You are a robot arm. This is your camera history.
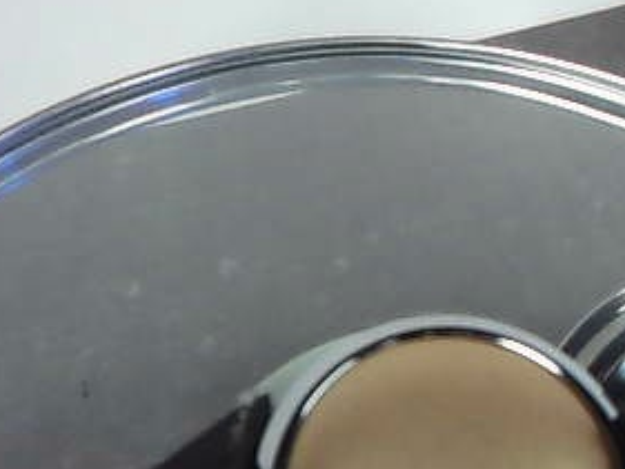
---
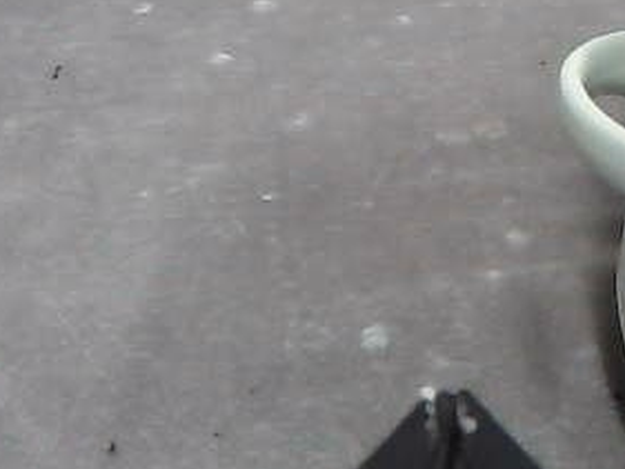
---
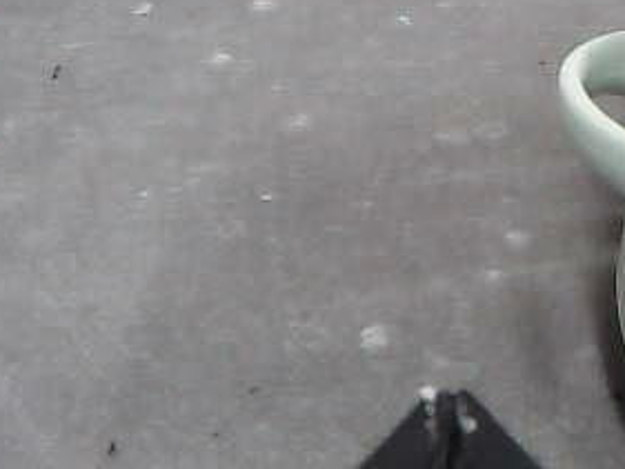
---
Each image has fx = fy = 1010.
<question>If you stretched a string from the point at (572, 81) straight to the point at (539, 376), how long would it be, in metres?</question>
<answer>0.129 metres</answer>
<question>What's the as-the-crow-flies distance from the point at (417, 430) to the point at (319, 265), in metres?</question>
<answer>0.245 metres</answer>
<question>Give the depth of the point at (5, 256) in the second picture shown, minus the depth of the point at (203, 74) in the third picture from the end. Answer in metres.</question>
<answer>0.185 metres</answer>
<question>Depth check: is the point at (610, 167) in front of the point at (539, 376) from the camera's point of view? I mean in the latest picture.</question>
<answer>yep</answer>
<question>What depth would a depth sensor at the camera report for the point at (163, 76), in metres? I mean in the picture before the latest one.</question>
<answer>0.497 metres</answer>
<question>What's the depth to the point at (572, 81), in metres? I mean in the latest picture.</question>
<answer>0.202 metres</answer>
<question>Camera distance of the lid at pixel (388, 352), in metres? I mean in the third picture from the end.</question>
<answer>0.115 metres</answer>
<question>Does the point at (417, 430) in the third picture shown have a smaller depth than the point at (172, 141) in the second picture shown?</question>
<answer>yep</answer>
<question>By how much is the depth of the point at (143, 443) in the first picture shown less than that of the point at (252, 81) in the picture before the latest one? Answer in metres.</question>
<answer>0.314 metres</answer>
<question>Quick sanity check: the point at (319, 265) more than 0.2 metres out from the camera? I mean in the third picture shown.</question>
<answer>yep</answer>
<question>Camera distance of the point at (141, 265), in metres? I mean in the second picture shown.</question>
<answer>0.370 metres</answer>
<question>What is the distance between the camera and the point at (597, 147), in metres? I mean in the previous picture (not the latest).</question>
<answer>0.185 metres</answer>
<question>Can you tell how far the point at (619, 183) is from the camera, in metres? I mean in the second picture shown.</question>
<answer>0.182 metres</answer>
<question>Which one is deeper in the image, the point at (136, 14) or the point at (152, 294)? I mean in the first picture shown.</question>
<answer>the point at (136, 14)</answer>
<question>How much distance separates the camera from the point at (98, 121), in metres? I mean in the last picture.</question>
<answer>0.463 metres</answer>
